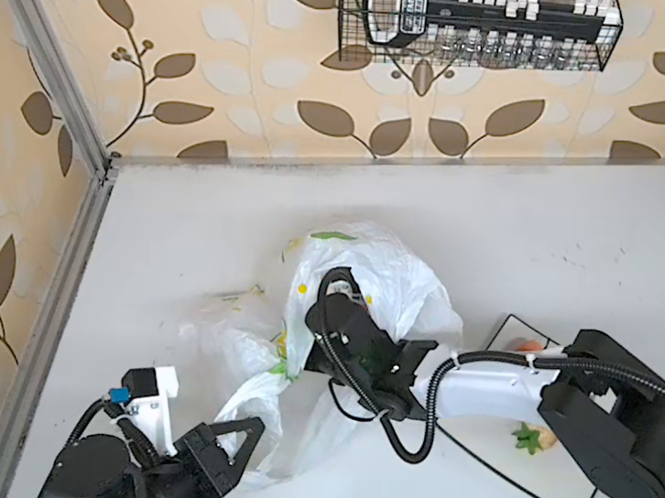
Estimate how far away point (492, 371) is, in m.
0.626
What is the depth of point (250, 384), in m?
0.691
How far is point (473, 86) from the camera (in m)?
1.141
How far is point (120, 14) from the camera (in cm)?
103.8
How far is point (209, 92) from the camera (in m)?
1.148
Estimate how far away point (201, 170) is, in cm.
123.0
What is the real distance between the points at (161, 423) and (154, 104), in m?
0.705
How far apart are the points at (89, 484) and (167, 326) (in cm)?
52.5
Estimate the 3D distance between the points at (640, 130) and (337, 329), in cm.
76.6
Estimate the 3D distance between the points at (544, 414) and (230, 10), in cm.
78.3
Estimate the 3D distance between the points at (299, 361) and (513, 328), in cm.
36.8
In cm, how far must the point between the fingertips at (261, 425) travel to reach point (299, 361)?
8.7
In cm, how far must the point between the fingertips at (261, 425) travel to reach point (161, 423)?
11.0
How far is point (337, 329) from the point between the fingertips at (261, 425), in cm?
12.7
